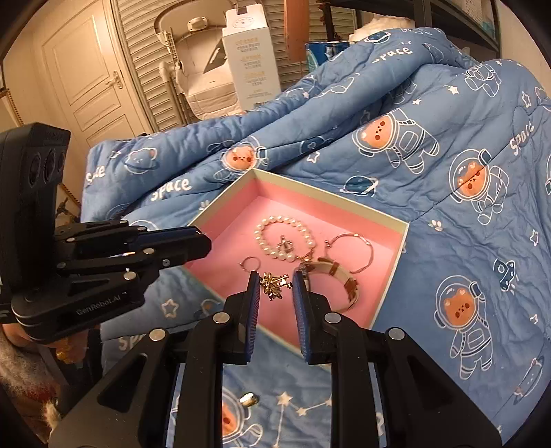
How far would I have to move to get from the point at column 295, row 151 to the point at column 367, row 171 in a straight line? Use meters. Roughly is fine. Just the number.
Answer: 0.11
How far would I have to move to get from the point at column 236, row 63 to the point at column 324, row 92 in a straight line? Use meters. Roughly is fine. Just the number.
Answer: 0.30
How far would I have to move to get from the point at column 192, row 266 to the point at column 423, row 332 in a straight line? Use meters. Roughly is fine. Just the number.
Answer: 0.26
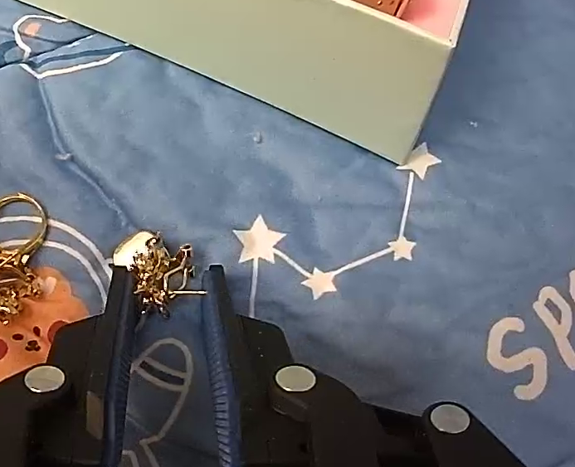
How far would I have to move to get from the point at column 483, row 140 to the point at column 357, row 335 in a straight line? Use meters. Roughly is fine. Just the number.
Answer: 0.08
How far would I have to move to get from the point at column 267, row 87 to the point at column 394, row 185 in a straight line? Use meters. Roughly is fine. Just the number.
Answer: 0.05
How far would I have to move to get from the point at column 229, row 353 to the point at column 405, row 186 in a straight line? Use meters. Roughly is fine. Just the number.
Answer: 0.08
